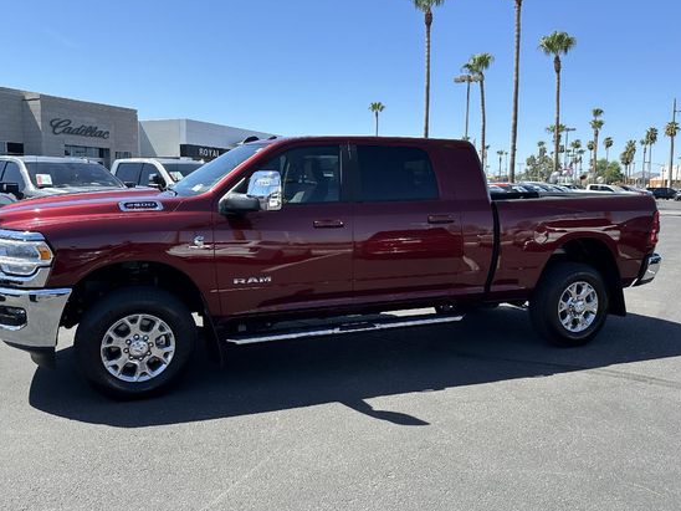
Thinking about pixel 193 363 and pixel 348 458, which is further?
pixel 193 363

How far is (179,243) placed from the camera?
431 centimetres

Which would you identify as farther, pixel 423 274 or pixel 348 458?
pixel 423 274

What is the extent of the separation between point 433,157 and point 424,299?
1.27 m

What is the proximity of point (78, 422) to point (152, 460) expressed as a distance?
2.82ft

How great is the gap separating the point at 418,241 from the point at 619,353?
91.7 inches

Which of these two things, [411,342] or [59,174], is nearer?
[411,342]

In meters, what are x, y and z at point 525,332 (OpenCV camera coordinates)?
(2.00, 0.83, 6.48)

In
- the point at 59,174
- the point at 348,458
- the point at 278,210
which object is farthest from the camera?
the point at 59,174

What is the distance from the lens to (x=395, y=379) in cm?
487

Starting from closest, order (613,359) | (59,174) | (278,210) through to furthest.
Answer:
1. (278,210)
2. (613,359)
3. (59,174)

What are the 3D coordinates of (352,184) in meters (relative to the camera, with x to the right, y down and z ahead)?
(0.10, -0.59, 4.96)

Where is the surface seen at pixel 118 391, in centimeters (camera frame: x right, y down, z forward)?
(-160, 98, 427)

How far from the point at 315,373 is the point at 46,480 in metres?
2.29

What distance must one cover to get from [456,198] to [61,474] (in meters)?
3.69

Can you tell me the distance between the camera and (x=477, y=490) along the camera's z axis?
3.18 metres

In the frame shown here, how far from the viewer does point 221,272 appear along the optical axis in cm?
448

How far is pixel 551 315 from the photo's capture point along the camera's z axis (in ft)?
18.6

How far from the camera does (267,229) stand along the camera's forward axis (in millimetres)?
4554

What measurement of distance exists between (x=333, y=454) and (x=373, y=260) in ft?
5.96

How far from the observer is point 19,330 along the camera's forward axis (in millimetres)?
4095

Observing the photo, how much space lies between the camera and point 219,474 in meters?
3.32

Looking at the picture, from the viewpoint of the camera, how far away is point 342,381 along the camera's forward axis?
4.83 meters
